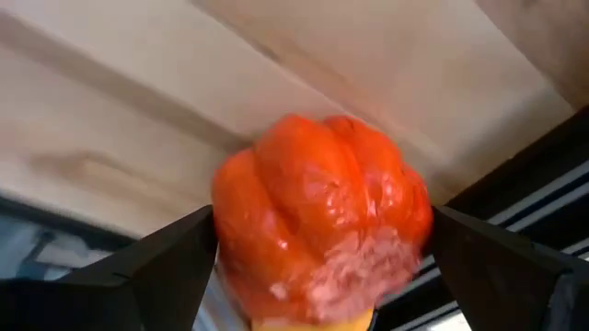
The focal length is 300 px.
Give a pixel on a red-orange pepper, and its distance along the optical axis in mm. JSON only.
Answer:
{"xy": [321, 229], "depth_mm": 80}

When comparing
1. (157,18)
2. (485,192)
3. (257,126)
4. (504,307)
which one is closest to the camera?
(504,307)

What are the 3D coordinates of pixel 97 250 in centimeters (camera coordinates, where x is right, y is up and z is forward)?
(-10.9, -4.4, 15.8)

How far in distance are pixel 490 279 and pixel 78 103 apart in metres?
0.147

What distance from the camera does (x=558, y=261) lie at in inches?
2.55

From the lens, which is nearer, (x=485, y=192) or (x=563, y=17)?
(x=563, y=17)

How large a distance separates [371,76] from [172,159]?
0.090m

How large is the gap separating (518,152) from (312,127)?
0.106m

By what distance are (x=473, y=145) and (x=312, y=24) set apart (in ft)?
0.295

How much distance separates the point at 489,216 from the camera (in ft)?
0.465

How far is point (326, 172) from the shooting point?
0.081 metres

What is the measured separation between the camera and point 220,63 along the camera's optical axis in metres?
0.104

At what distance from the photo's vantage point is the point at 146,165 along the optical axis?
0.132m

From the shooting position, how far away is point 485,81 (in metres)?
0.113

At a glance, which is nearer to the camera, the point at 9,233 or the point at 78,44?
the point at 78,44

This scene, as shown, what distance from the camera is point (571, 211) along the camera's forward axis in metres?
0.133

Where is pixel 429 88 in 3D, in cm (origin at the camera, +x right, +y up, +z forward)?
(4.9, 3.0, 11.4)

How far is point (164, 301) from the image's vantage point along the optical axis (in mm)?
70
